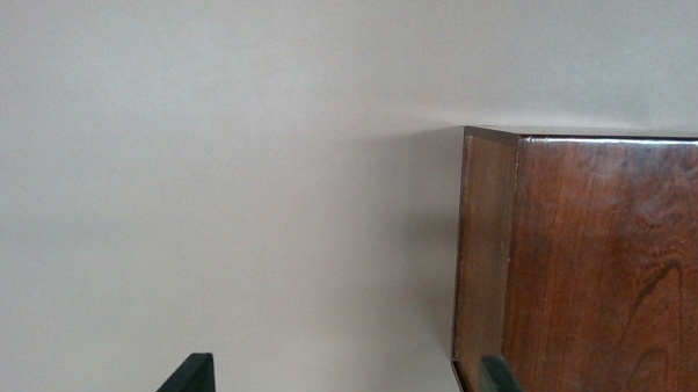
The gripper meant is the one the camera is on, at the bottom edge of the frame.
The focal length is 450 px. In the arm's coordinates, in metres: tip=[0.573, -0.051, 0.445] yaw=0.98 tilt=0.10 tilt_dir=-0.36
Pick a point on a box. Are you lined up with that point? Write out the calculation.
Box: pixel (613, 287)
Spot straight below the gripper: (359, 193)
Error right in the picture ≈ 0.241 m
Error up in the picture ≈ -0.063 m
Picture right, in the arm's axes = (cos(yaw), sin(yaw)) = (cos(0.98), sin(0.98)) = (0.557, 0.830)
Picture up, in the arm's axes = (-sin(yaw), cos(yaw)) = (-0.830, 0.557)
Move = error right × picture right + error up × picture up = 0.241 × (0.557, 0.830) + (-0.063) × (-0.830, 0.557) = (0.187, 0.165) m
New position = tip + move = (0.573, -0.051) + (0.187, 0.165) = (0.760, 0.114) m
Length of the move = √(0.187² + 0.165²) = 0.249 m
Lined up (within 0.02 m)? 0.249 ≥ 0.02, so no
